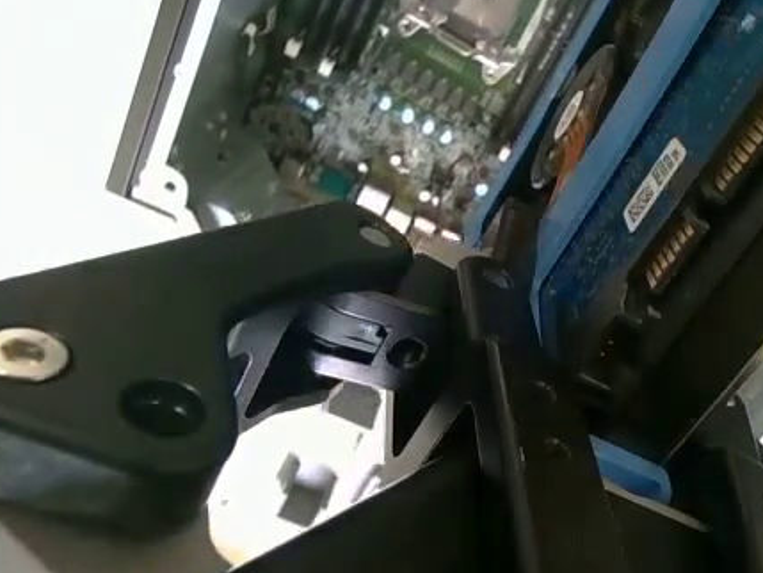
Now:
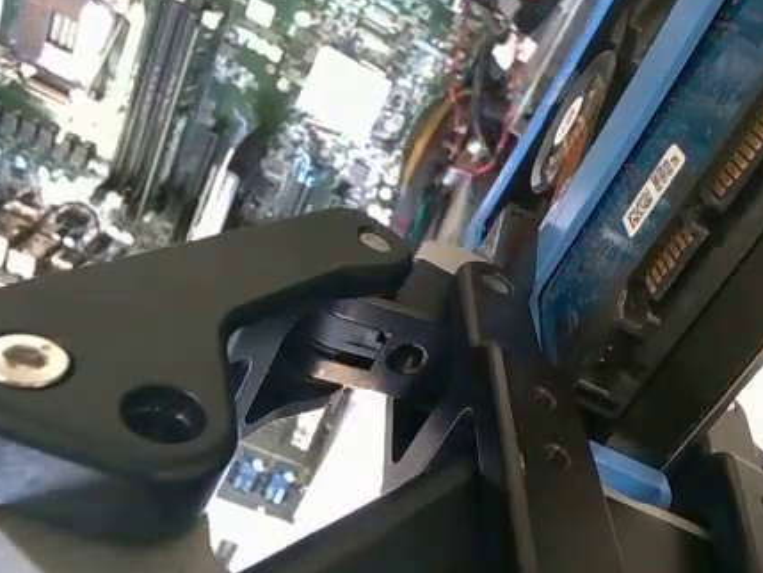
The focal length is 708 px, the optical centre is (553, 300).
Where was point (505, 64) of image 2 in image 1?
out of view
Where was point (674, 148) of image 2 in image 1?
moved
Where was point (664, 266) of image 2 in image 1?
moved
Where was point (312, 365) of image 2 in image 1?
on the gripper
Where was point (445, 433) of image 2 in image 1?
on the gripper
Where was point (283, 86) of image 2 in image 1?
hidden
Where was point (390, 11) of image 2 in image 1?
out of view
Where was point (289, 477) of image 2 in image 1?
hidden
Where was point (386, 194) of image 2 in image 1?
out of view
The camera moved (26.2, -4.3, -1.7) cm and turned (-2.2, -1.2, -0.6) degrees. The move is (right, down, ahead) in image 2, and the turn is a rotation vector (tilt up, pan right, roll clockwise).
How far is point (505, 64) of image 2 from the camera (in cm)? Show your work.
Match in image 1: out of view, so can't triangulate
Depth ≈ 37.1 cm
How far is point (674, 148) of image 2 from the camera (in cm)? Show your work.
Match in image 1: it moved, so can't triangulate
Depth ≈ 11.0 cm
